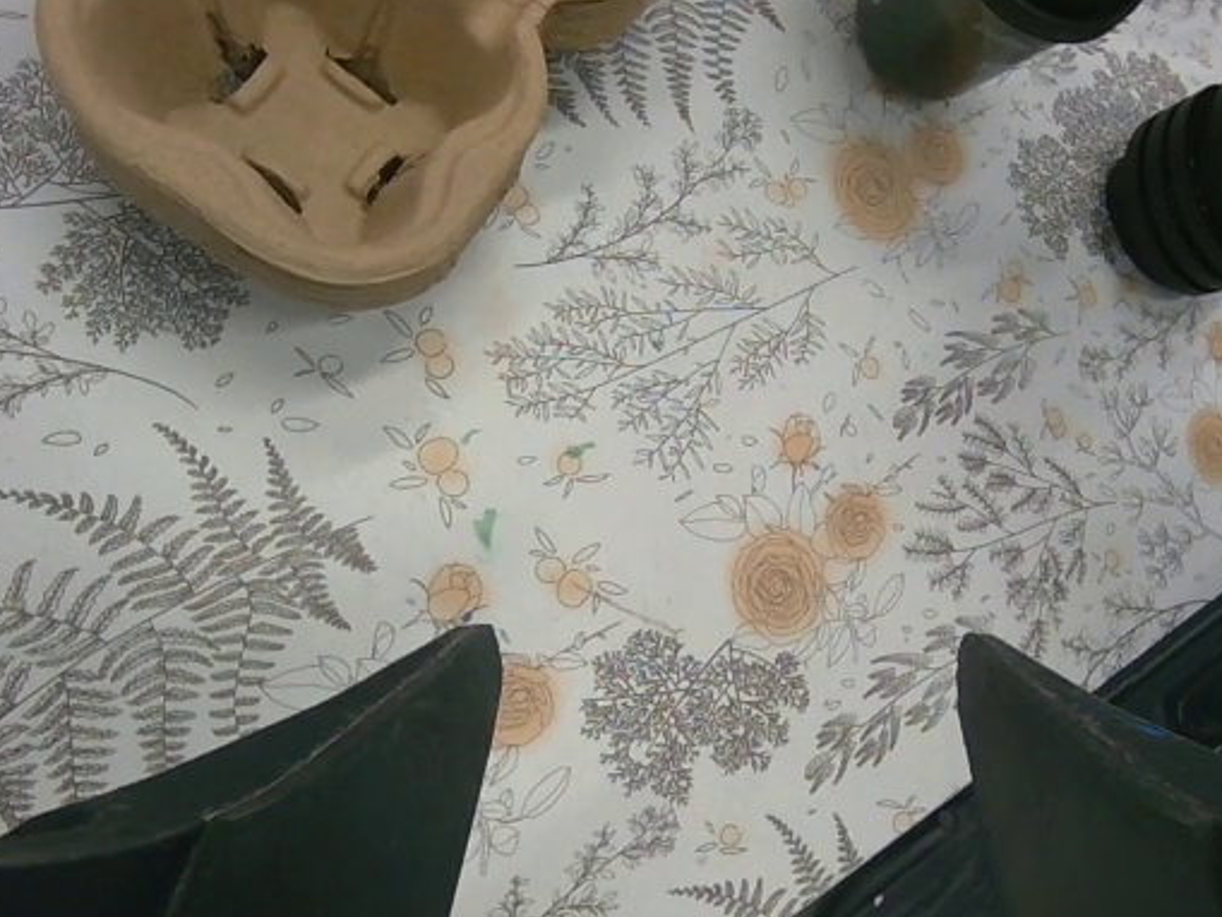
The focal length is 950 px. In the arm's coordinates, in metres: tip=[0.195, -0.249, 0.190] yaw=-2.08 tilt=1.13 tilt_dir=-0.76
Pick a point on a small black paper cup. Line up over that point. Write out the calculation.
Small black paper cup: at (1208, 198)
Where the gripper would land: (476, 687)
Offset right in the picture ≈ 0.285 m
Offset up in the picture ≈ 0.213 m
Picture right, in the arm's axes = (cos(yaw), sin(yaw)) = (cos(-2.08), sin(-2.08)) = (-0.487, -0.873)
Picture up, in the arm's axes = (-sin(yaw), cos(yaw)) = (0.873, -0.487)
Move = offset right * picture right + offset up * picture up = 0.285 * (-0.487, -0.873) + 0.213 * (0.873, -0.487) = (0.047, -0.353) m
New position = tip + move = (0.195, -0.249) + (0.047, -0.353) = (0.242, -0.602) m
Distance to move = sqrt(0.047^2 + (-0.353)^2) = 0.356 m
Lined up to begin with (within 0.02 m)? 0.356 >= 0.02, so no
